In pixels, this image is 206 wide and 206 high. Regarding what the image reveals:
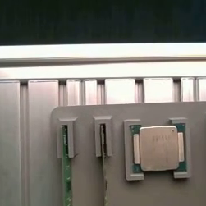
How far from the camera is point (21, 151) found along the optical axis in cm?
33.5

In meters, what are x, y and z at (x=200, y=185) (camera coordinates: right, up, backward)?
(0.099, -0.084, -0.324)

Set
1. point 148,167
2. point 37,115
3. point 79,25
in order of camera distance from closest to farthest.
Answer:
point 148,167
point 37,115
point 79,25

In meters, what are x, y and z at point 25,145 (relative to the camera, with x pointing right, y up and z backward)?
(-0.080, -0.044, -0.336)

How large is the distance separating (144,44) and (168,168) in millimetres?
131

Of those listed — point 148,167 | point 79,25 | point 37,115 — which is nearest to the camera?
point 148,167

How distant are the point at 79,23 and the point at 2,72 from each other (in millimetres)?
891

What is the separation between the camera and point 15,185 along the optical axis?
13.11 inches

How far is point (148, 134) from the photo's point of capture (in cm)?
31.3

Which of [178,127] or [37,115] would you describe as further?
[37,115]

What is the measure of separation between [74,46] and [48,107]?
70 mm

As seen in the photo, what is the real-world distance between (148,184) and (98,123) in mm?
82

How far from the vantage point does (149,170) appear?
31.2 centimetres

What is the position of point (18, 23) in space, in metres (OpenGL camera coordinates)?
(-0.307, 0.289, -1.188)

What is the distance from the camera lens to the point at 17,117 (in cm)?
33.8

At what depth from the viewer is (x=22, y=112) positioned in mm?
339

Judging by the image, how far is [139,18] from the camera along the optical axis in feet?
3.93

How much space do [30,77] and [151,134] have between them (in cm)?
13.8

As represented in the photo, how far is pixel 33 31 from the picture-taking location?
3.893ft

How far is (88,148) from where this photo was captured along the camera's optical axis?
1.070 ft

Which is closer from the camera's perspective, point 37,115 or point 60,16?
point 37,115

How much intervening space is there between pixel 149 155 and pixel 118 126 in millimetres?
43

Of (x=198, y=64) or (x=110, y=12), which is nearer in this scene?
(x=198, y=64)
